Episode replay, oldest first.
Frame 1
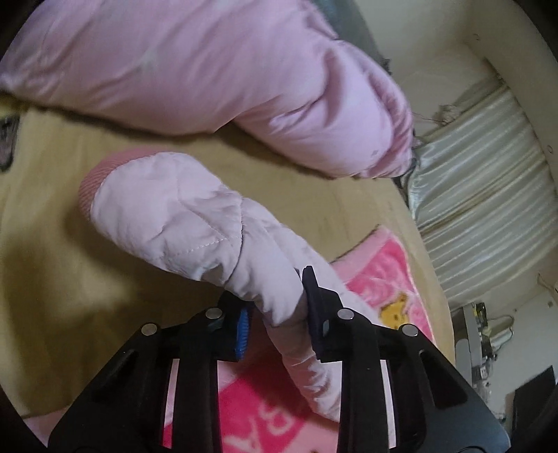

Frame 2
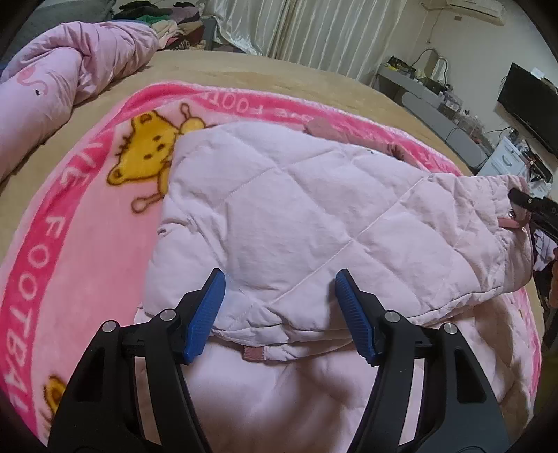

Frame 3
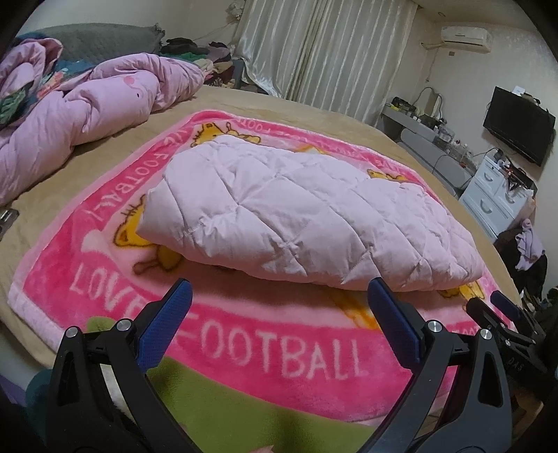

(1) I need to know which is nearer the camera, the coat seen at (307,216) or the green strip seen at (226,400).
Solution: the green strip
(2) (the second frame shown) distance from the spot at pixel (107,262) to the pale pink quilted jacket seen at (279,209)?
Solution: ~17.2 cm
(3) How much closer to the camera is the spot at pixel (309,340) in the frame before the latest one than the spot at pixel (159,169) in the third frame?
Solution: 33.2 cm
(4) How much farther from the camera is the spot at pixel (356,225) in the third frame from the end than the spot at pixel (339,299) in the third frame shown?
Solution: 22.8 cm
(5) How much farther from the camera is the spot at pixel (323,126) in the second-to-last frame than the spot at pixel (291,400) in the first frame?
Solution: 14.6 cm
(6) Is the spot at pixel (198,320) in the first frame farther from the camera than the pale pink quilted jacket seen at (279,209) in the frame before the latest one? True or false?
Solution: false
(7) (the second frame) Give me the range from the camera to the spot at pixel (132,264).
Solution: ~16.2 cm
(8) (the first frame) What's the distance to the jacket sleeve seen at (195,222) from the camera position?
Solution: ~7.9 cm
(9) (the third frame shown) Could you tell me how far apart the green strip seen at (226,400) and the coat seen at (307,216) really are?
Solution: ~20.6 cm
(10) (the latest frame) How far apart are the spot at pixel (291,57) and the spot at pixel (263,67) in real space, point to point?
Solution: ~37.5 cm
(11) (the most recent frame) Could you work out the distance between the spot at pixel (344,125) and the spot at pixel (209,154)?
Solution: ~125.5 cm
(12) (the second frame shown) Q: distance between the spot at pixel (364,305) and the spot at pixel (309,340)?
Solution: ~4.6 cm
